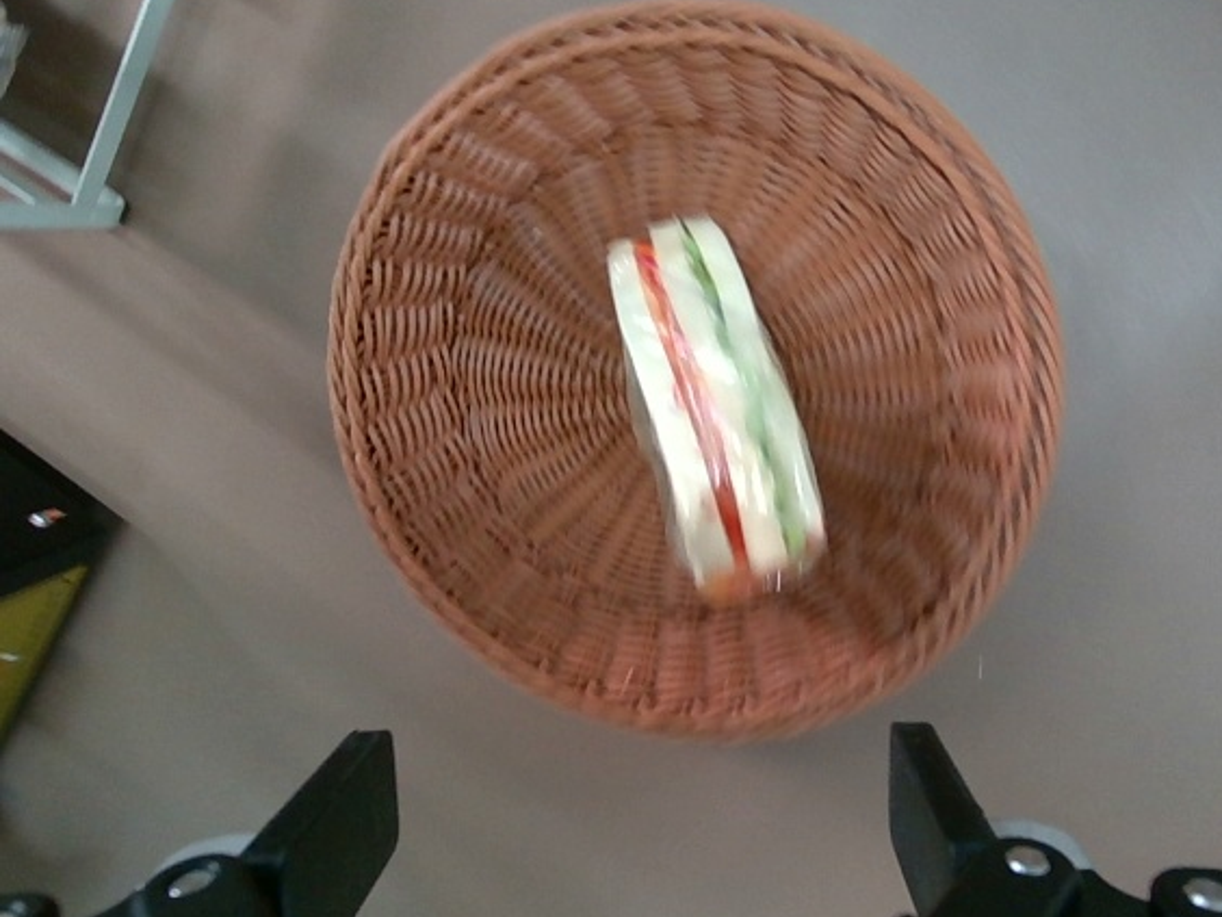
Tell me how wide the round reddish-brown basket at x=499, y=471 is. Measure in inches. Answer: The real-world width of the round reddish-brown basket at x=499, y=471 is close to 11.5 inches.
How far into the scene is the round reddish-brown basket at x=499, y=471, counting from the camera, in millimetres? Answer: From where the picture was taken, the round reddish-brown basket at x=499, y=471 is about 400 millimetres away.
